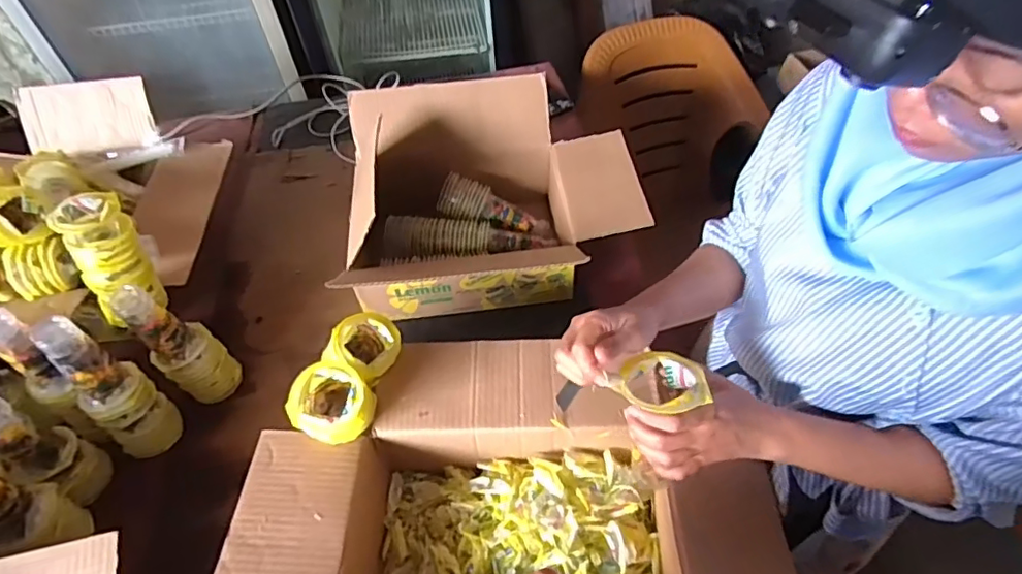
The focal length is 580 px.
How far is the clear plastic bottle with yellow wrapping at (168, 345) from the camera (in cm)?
78.6
